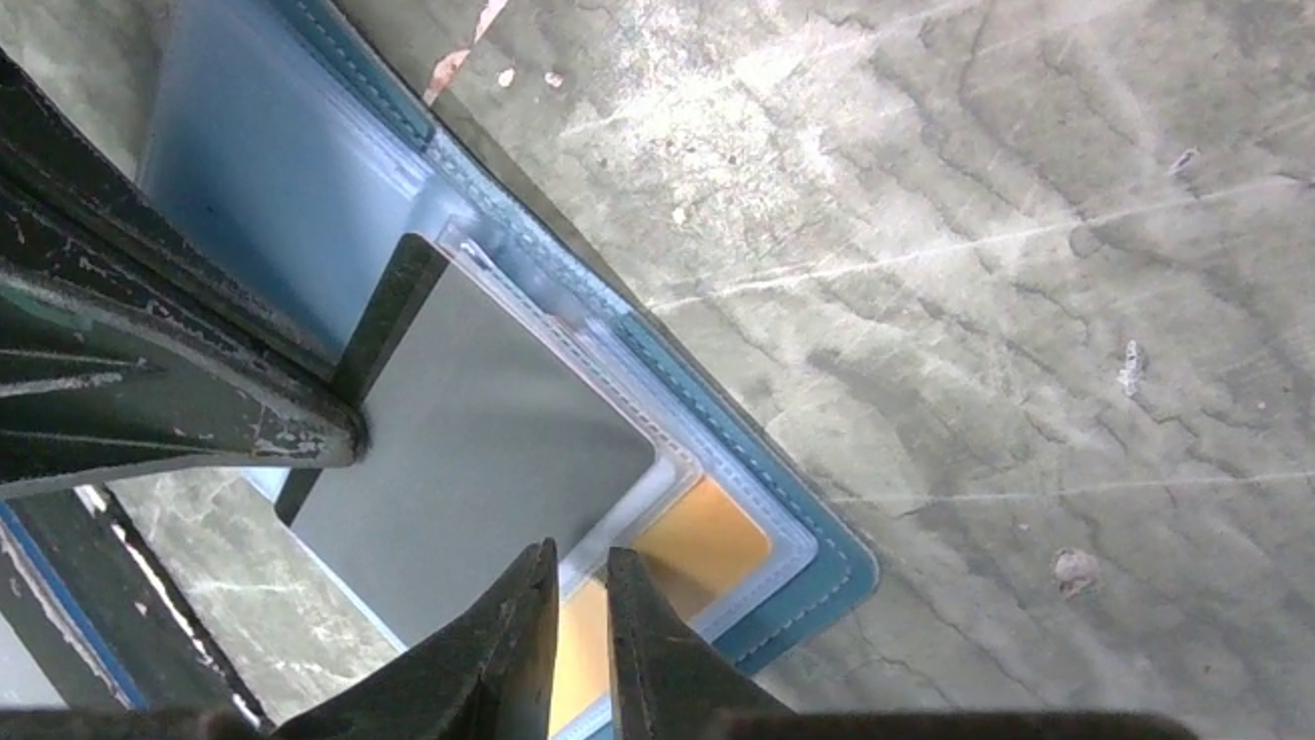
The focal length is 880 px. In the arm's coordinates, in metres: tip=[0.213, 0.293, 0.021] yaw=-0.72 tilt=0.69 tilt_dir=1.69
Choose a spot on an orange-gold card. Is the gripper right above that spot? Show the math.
Orange-gold card: at (702, 547)
Spot straight below the gripper: (622, 530)
Offset right in the picture ≈ 0.017 m
Offset up in the picture ≈ 0.003 m
Picture right, in the arm's axes = (cos(yaw), sin(yaw)) = (cos(-0.72), sin(-0.72)) = (0.752, -0.659)
Picture up, in the arm's axes = (-sin(yaw), cos(yaw)) = (0.659, 0.752)
Move = offset right × picture right + offset up × picture up = 0.017 × (0.752, -0.659) + 0.003 × (0.659, 0.752) = (0.015, -0.009) m
Target = tip + move = (0.213, 0.293) + (0.015, -0.009) = (0.228, 0.284) m
Length of the move = √(0.015² + (-0.009)²) = 0.017 m
Lined up (within 0.02 m)? 0.017 < 0.02, so yes
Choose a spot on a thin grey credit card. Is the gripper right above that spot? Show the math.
Thin grey credit card: at (507, 457)
Spot straight below the gripper: (622, 530)
Offset right in the picture ≈ -0.020 m
Offset up in the picture ≈ 0.013 m
Picture right, in the arm's axes = (cos(yaw), sin(yaw)) = (cos(-0.72), sin(-0.72)) = (0.752, -0.659)
Picture up, in the arm's axes = (-sin(yaw), cos(yaw)) = (0.659, 0.752)
Move = offset right × picture right + offset up × picture up = -0.020 × (0.752, -0.659) + 0.013 × (0.659, 0.752) = (-0.006, 0.023) m
Target = tip + move = (0.213, 0.293) + (-0.006, 0.023) = (0.207, 0.316) m
Length of the move = √((-0.006)² + 0.023²) = 0.024 m
Lined up (within 0.02 m)? 0.024 ≥ 0.02, so no
